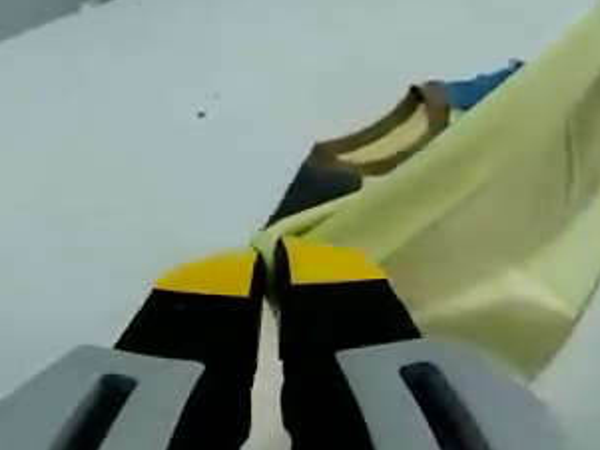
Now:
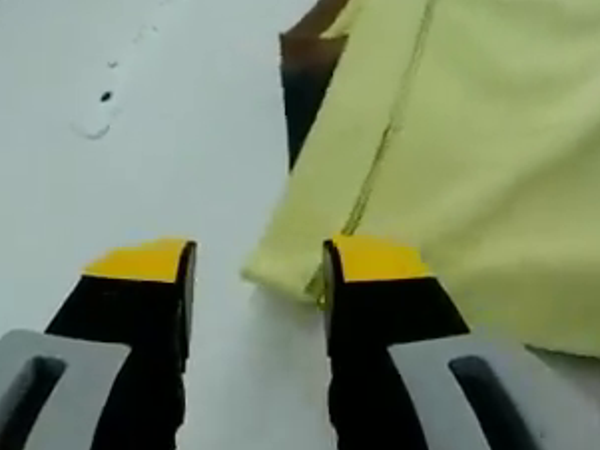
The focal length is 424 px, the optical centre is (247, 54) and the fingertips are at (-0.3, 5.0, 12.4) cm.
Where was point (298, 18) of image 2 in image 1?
[335, 137]
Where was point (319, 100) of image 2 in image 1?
[318, 202]
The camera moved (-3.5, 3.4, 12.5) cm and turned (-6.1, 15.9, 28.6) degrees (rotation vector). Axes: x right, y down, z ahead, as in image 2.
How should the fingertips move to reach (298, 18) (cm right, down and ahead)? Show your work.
Same point in image 1: (335, 137)
Lens distortion: too large to triangulate
Estimated depth ≈ 25.6 cm
Right of the camera = (x - centre x) × depth / focal length = (298 - 247) × 25.6 / 424 = 3.1 cm
Down from the camera = (y - centre y) × depth / focal length = (18 - 54) × 25.6 / 424 = -2.2 cm
Offset = (right, down, depth) - fingertips = (3.1, -2.2, 25.6) - (-0.3, 5.0, 12.4) = (3.4, -7.2, 13.2) cm
Between the fingers? no
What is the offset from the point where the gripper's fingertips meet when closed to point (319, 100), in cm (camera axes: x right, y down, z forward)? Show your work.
Same point in image 1: (318, 202)
Lens distortion: too large to triangulate
Estimated depth ≈ 19.4 cm
Right of the camera = (x - centre x) × depth / focal length = (319 - 247) × 19.4 / 424 = 3.3 cm
Down from the camera = (y - centre y) × depth / focal length = (100 - 54) × 19.4 / 424 = 2.1 cm
Offset = (right, down, depth) - fingertips = (3.3, 2.1, 19.4) - (-0.3, 5.0, 12.4) = (3.6, -2.9, 7.0) cm
Between the fingers? no
